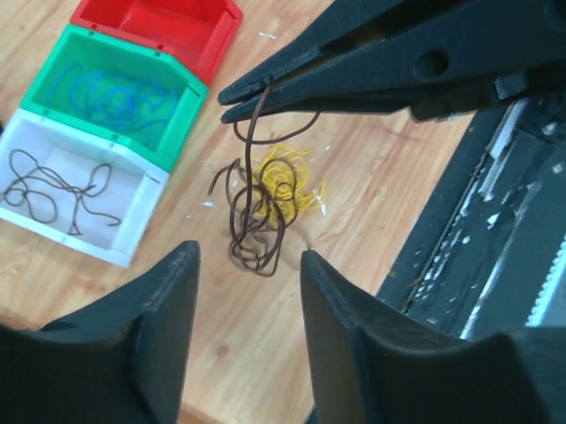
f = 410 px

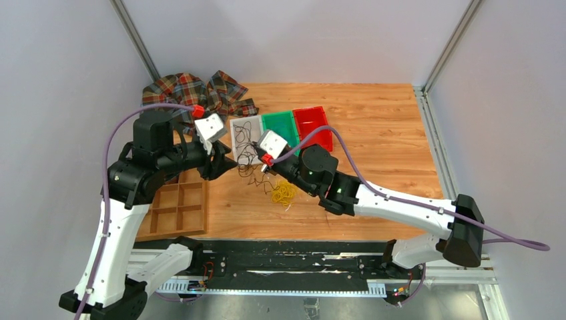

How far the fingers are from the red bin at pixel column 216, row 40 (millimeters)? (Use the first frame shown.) I estimate 431 mm.
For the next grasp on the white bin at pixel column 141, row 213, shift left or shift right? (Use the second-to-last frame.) For the white bin at pixel column 141, row 213, it's left.
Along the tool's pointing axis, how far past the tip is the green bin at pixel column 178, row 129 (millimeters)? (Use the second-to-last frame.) Estimated 298 mm.
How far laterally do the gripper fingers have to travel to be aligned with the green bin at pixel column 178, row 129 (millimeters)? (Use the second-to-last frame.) About 91 mm left, I think.
